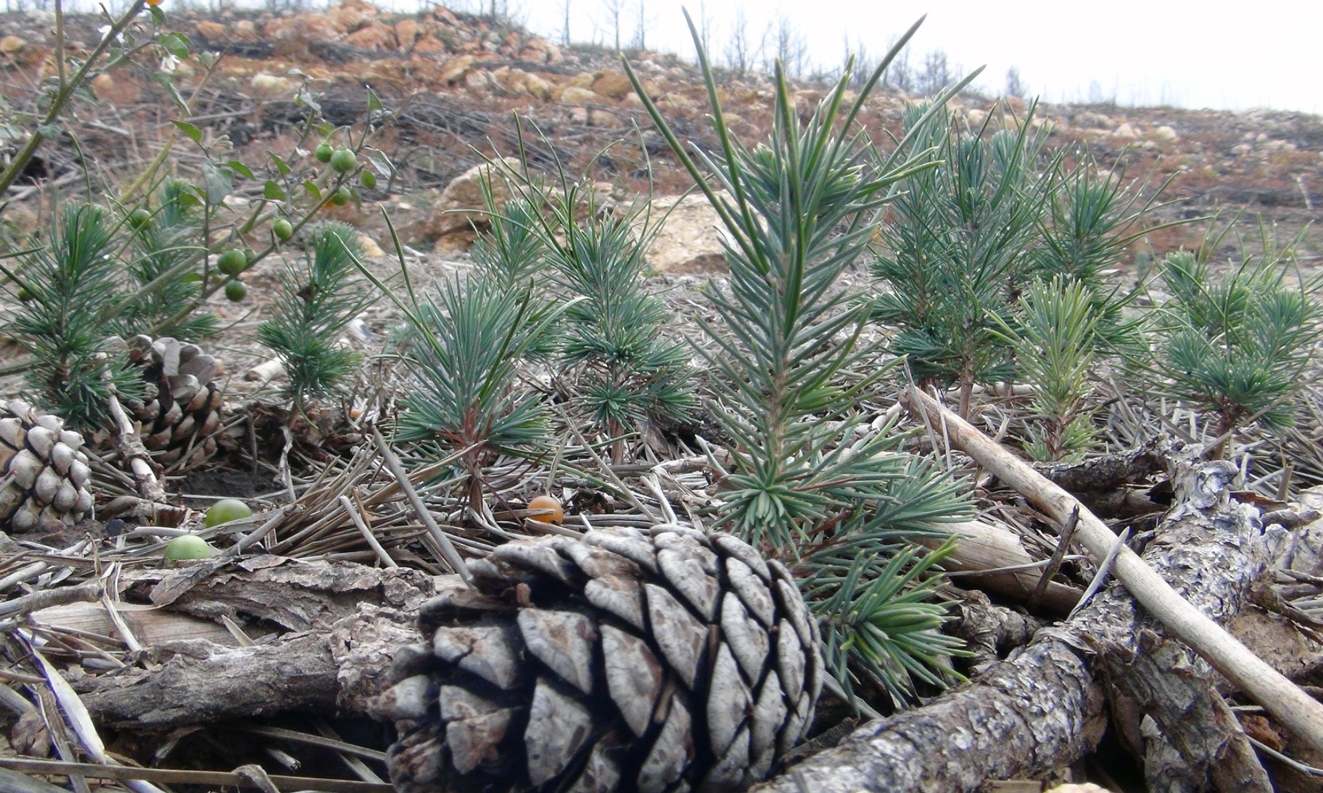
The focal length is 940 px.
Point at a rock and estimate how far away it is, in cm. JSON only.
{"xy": [464, 202], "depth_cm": 140.4}
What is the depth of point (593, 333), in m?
0.39
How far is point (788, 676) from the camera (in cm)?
20.5
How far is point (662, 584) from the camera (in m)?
0.21
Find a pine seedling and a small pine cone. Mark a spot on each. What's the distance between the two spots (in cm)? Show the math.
Pine seedling: pixel (815, 364), depth ≈ 23.4 cm
Small pine cone: pixel (176, 400), depth ≈ 46.9 cm
Gap across the image ≈ 28.0 cm
Depth gap = 46.9 − 23.4 = 23.5 cm
Distance = √(gap across the image² + depth gap²) = √(28.0² + 23.5²) = 36.6 cm
